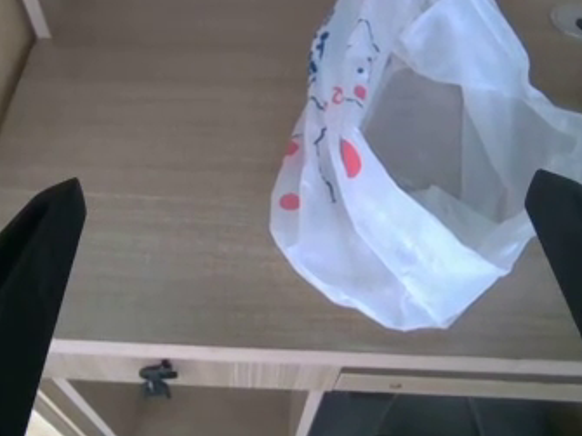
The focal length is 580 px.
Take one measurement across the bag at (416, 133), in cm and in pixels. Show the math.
Actual size ≈ 23.3 cm
Edges: (314, 36), (529, 239)
Apparent size = √((529 - 314)² + (239 - 36)²) = 296 px
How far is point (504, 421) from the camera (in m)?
1.07
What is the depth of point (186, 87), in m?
0.56
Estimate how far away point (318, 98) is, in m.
0.46
